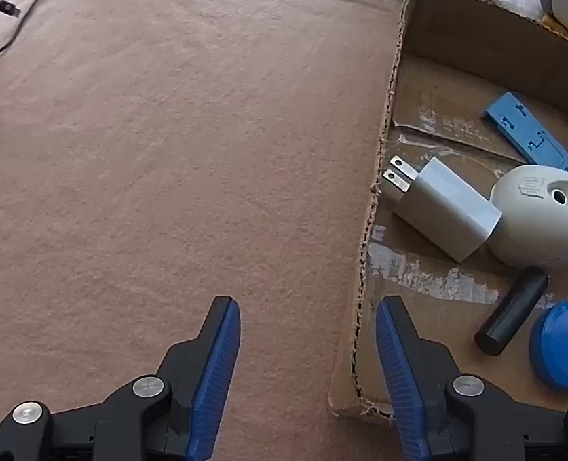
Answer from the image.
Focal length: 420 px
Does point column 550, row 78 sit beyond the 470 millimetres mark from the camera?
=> No
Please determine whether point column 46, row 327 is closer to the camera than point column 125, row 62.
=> Yes
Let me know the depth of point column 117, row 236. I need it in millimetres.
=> Approximately 209 millimetres
